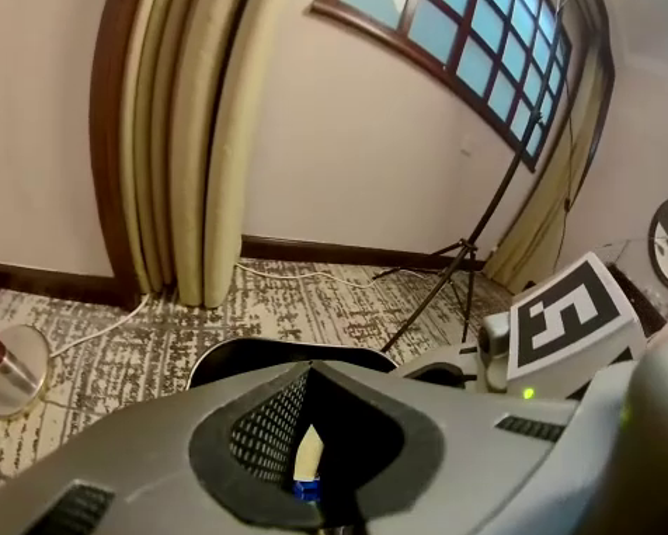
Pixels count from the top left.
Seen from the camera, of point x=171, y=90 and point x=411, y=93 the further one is point x=411, y=93.
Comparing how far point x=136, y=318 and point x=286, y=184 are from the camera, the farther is point x=286, y=184.
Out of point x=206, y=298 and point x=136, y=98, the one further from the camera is point x=206, y=298.
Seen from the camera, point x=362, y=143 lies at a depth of 71.4 centimetres.
